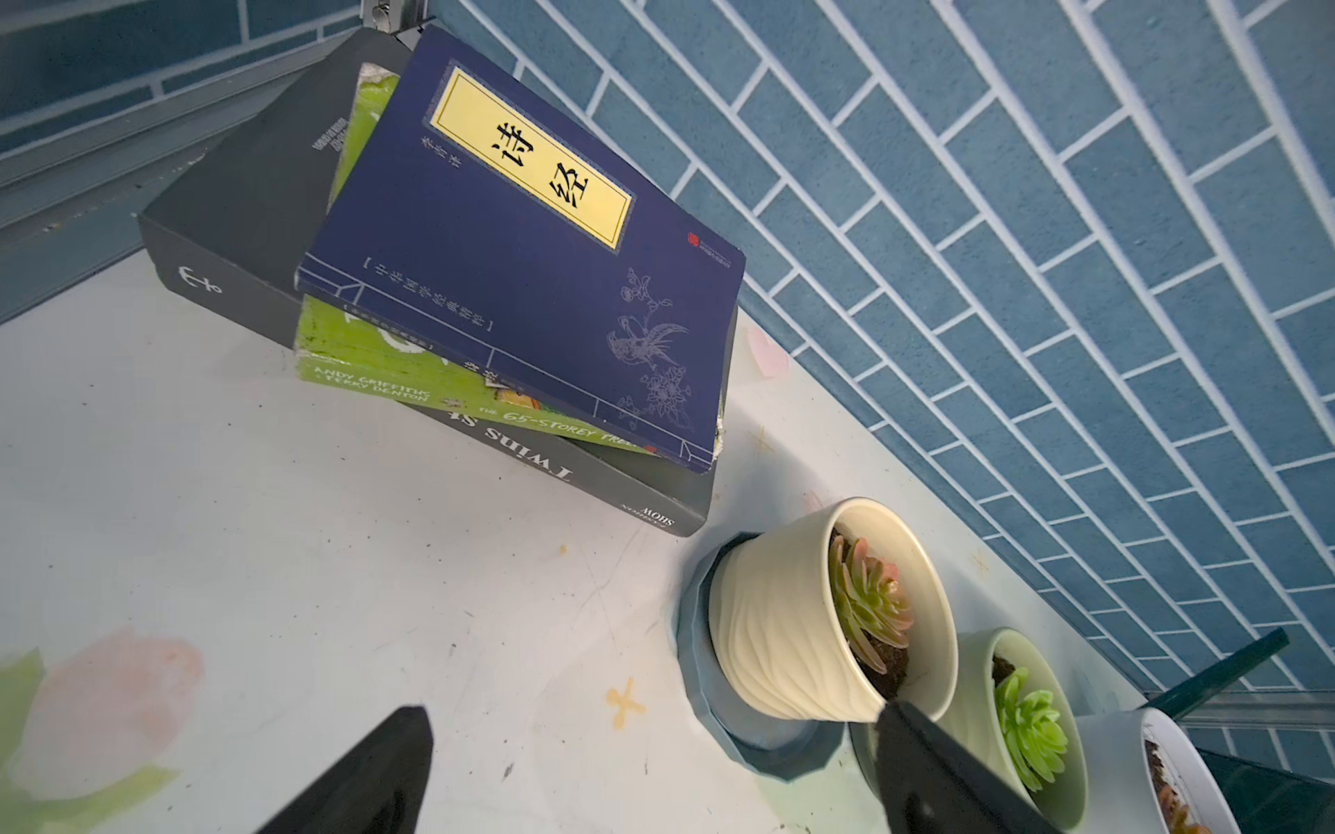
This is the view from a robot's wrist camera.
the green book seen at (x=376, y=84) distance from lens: 0.20 metres.
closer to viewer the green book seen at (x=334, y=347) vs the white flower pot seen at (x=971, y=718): The green book.
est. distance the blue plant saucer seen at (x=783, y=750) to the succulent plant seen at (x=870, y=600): 0.11 metres.
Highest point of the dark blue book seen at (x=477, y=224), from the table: 0.10 metres.
